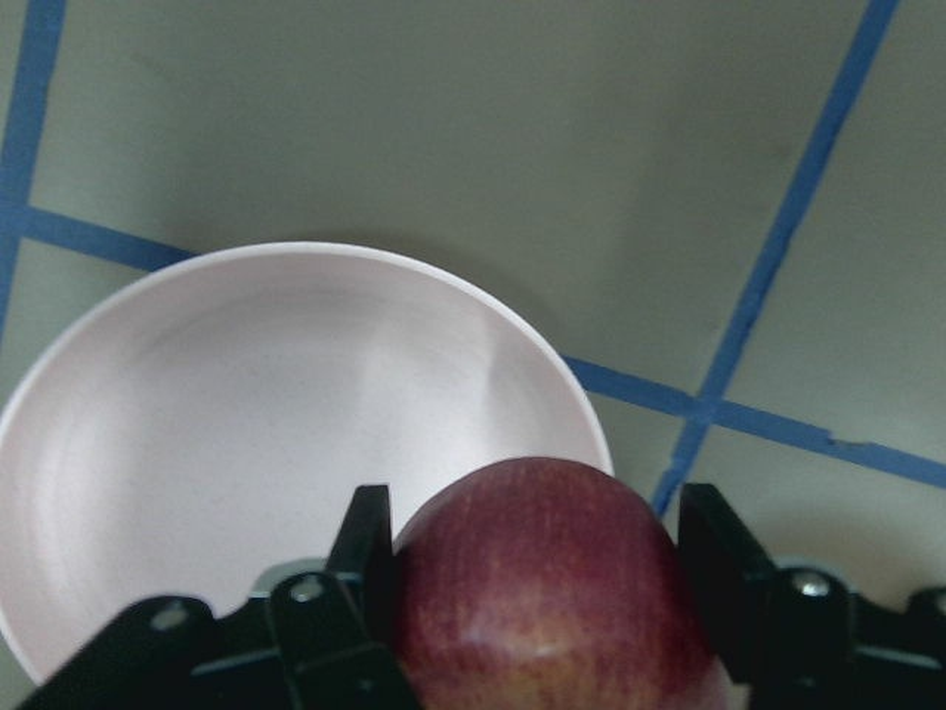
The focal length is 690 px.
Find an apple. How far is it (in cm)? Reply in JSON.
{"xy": [543, 595], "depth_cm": 14.4}
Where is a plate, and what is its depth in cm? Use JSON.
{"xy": [192, 437], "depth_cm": 22.8}
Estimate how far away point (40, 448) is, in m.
0.209
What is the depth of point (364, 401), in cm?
23.2
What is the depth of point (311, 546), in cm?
24.5
